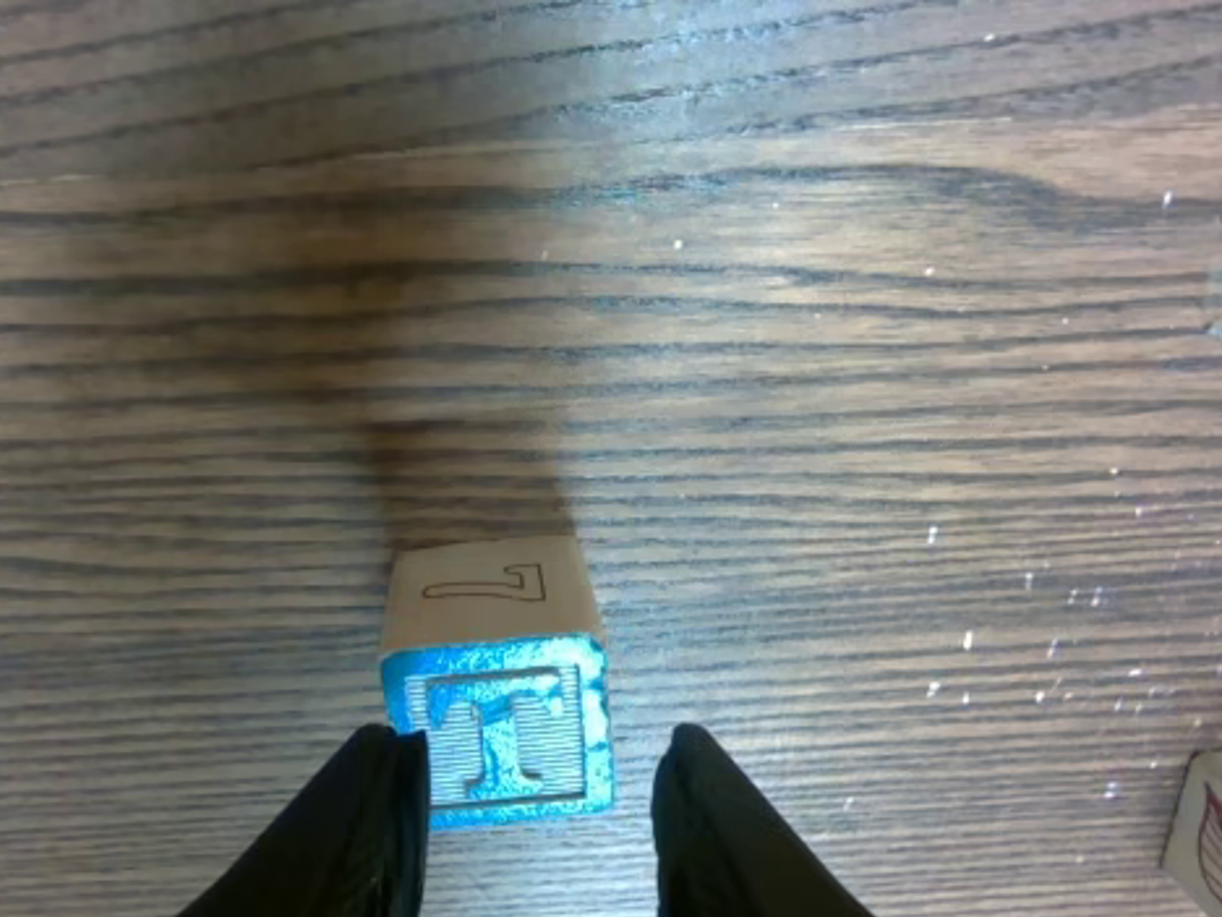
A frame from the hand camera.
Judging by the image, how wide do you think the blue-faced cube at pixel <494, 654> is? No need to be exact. About 3 cm
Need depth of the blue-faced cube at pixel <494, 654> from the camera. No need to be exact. About 11 cm
